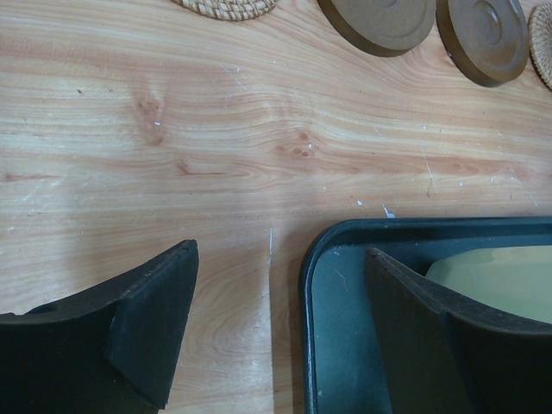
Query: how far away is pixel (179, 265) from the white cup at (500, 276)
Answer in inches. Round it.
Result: 6
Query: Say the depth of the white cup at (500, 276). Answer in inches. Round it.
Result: 7
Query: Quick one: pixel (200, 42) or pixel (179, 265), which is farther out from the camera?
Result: pixel (200, 42)
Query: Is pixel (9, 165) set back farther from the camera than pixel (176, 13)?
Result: no
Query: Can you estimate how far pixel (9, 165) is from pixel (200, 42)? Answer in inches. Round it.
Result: 5
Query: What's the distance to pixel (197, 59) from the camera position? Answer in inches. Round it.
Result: 7
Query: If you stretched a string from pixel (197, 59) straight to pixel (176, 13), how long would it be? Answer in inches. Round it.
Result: 1
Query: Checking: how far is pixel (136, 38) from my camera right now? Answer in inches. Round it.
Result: 7
